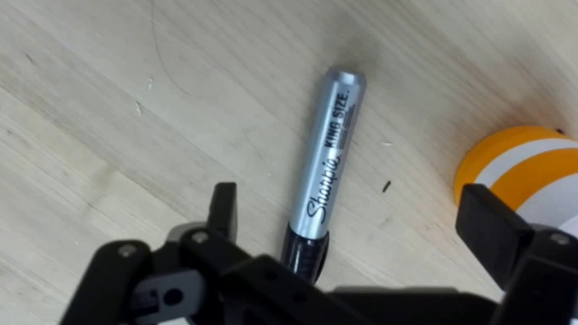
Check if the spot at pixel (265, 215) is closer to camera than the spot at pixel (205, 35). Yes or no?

no

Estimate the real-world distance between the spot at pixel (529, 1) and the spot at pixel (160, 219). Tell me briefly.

Roughly 0.224 m.

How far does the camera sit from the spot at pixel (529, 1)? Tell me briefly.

0.195 m, roughly.

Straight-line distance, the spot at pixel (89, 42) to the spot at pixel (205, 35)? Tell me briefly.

Best guess: 0.061 m.

